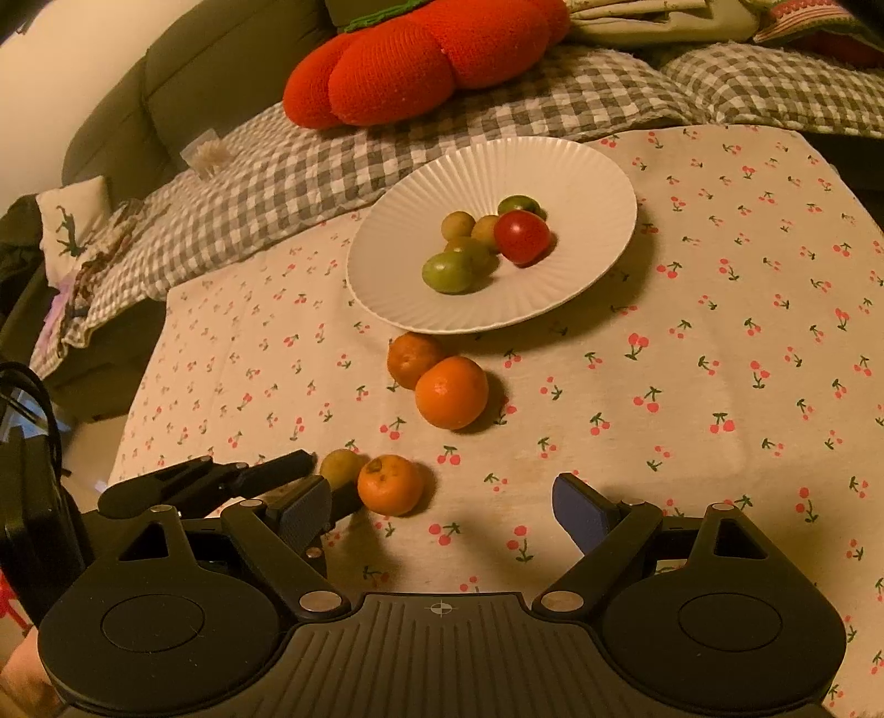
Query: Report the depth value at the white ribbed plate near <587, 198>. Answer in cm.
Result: 26.5 centimeters
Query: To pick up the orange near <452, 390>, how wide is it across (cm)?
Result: 4.2 centimeters
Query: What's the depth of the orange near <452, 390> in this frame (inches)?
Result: 8.6 inches
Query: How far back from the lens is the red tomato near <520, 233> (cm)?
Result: 26.0 centimeters
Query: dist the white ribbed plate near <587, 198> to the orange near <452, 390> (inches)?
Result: 7.0 inches
